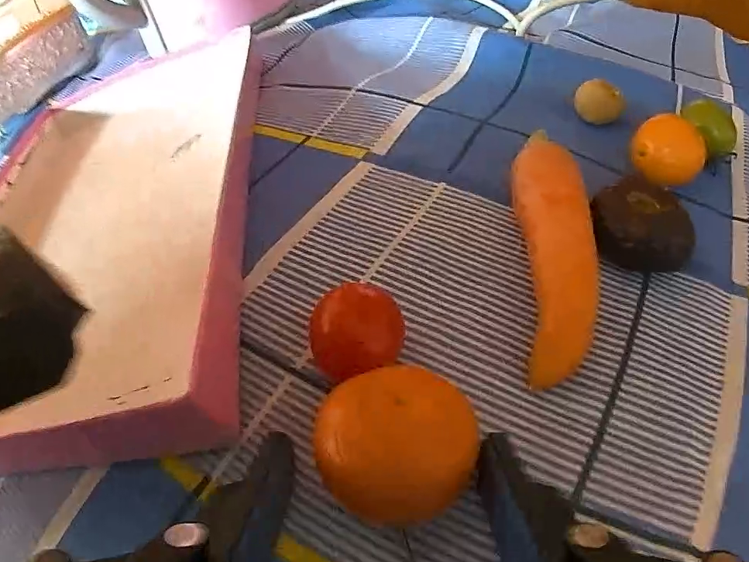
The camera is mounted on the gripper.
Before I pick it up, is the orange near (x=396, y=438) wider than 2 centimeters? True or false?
True

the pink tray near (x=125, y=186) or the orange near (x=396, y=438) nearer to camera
That would be the orange.

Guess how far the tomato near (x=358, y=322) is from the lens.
About 5.3 inches from the camera.

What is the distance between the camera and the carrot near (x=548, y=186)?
The depth is 6.3 inches.

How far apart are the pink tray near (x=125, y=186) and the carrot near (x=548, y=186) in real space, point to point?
Looks like 8.5 inches.

